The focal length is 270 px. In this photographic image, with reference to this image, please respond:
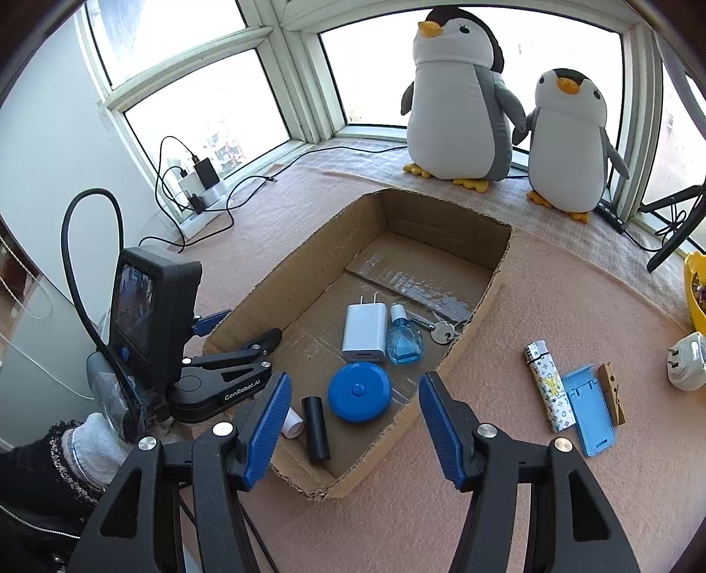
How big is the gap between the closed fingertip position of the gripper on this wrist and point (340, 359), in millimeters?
108

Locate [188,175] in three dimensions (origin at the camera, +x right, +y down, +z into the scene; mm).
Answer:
(-349, -276, 446)

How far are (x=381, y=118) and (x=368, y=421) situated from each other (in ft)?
2.099

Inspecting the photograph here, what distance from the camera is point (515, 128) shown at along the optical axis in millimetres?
278

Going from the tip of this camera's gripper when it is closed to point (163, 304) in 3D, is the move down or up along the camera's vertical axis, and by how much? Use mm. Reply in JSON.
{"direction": "up", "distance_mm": 37}

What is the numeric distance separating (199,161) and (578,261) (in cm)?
67.8

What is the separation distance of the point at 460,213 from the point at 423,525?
0.269 metres

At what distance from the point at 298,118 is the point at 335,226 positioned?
0.528 metres

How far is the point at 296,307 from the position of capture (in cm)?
27.6

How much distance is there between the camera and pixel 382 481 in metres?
0.171

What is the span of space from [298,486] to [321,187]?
452mm

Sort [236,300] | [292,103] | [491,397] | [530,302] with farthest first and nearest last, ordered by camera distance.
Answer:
1. [292,103]
2. [236,300]
3. [530,302]
4. [491,397]

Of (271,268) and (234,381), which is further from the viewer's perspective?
(271,268)

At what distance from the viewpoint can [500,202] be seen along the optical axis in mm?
328

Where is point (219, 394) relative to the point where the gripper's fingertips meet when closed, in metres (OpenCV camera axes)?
(-0.090, 0.021, 0.026)

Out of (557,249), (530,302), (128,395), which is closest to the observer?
(128,395)

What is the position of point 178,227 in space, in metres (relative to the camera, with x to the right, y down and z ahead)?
(-0.343, -0.153, 0.434)

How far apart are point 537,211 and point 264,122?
0.653m

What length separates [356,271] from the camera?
293 millimetres

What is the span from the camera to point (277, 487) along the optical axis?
182mm

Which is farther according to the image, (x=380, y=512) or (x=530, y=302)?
(x=530, y=302)

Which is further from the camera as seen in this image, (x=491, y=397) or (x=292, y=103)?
(x=292, y=103)

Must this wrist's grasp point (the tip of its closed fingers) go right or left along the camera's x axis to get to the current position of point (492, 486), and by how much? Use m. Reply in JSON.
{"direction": "right", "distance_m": 0.033}

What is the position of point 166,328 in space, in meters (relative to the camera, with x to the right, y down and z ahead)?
(-0.106, 0.013, 0.127)

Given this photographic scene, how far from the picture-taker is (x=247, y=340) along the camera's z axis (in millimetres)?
246

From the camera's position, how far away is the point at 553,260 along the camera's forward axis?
248mm

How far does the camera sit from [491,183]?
1.190 ft
